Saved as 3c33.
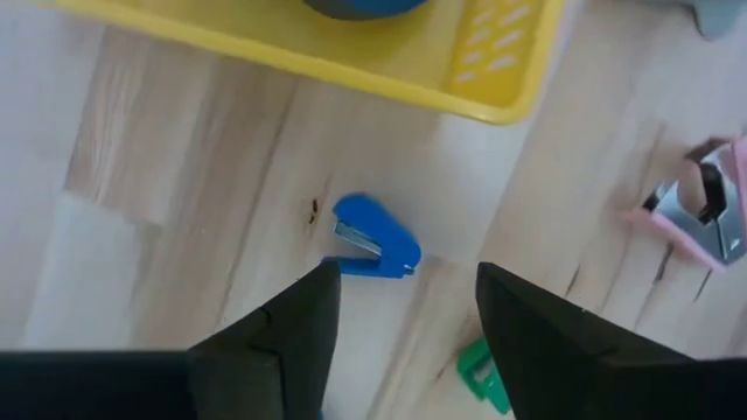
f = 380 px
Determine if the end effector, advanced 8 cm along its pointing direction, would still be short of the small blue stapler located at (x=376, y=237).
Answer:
No
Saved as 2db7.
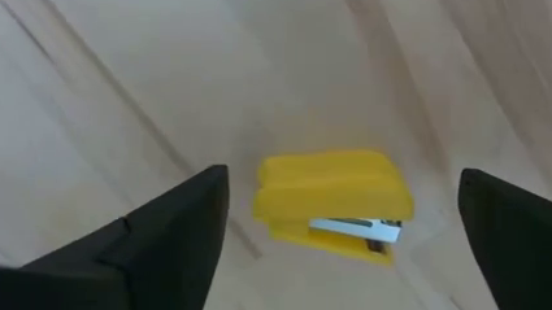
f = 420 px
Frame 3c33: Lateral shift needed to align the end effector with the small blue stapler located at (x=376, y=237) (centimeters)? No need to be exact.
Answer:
left by 1
